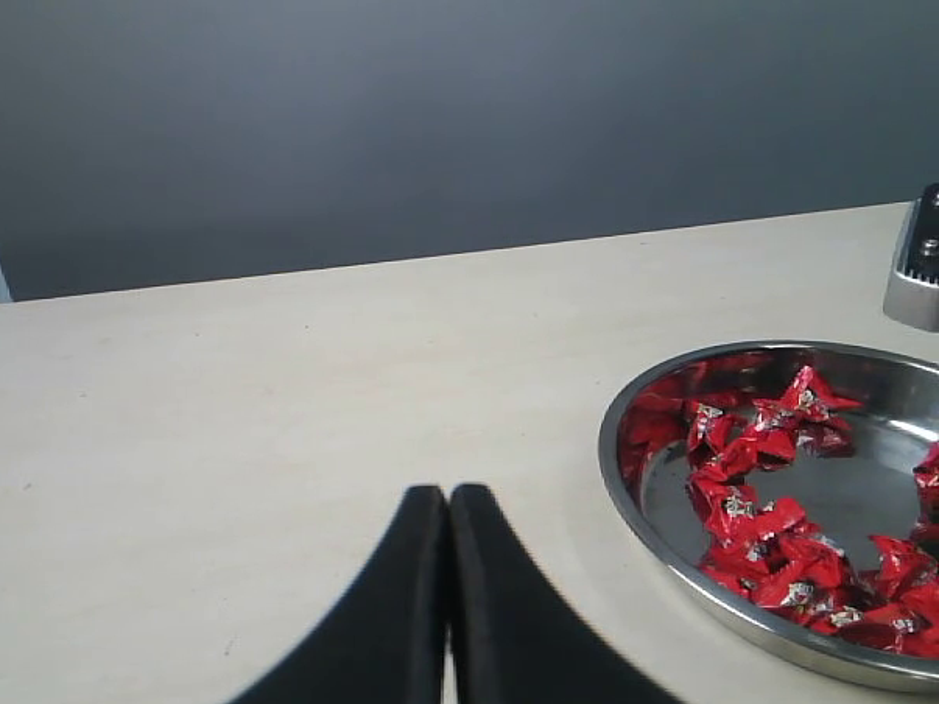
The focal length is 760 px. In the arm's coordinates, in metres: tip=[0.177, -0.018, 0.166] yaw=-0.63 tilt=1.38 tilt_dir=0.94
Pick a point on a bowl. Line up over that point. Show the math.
Bowl: pixel (628, 468)
Where the gripper would land: below the image
Error right in the image ~ 0.100 m
Error up in the image ~ 0.235 m
Image right, in the arm's axes = (cos(yaw), sin(yaw)) = (cos(-0.63), sin(-0.63)) = (0.808, -0.589)
Image up, in the arm's axes = (-sin(yaw), cos(yaw)) = (0.589, 0.808)
Move = error right * image right + error up * image up = 0.100 * (0.808, -0.589) + 0.235 * (0.589, 0.808) = (0.219, 0.131) m
Goal = tip + move = (0.177, -0.018) + (0.219, 0.131) = (0.396, 0.113) m
Length of the move = sqrt(0.219**2 + 0.131**2) = 0.255 m
Already lined up (within 0.02 m)? 0.255 >= 0.02, so no
